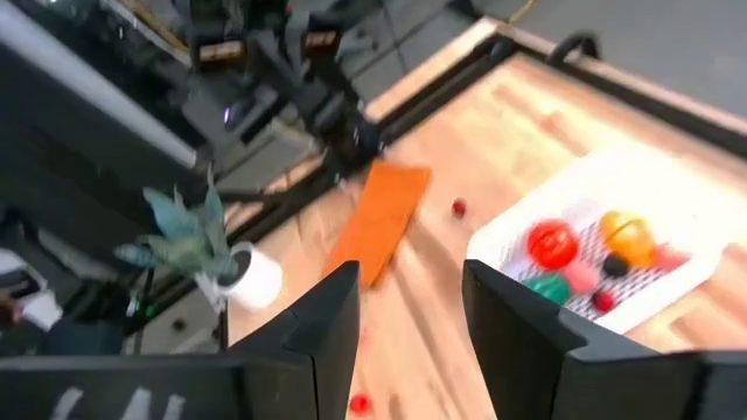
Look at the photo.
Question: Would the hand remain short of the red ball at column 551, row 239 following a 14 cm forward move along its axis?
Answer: Yes.

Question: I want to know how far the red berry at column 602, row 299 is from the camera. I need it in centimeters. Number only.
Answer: 38.0

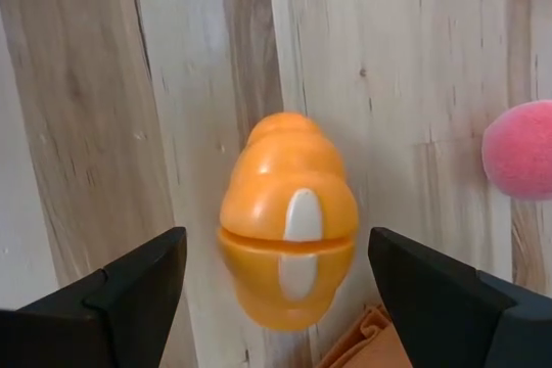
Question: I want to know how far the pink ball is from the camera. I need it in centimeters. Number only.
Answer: 10.6

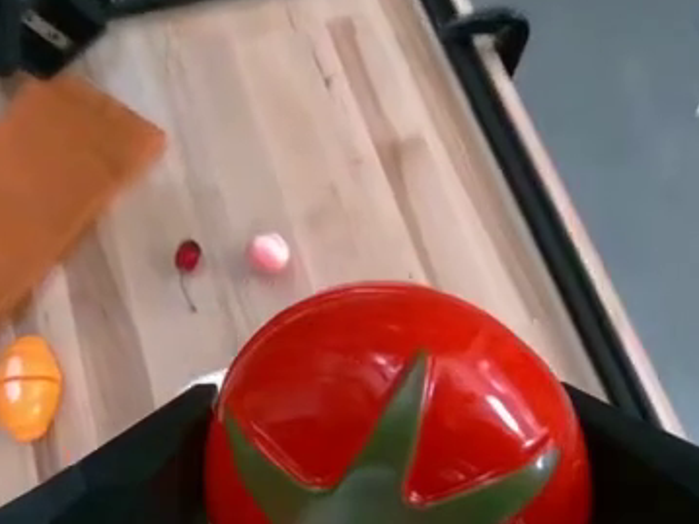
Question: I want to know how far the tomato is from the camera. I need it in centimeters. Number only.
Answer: 7.8

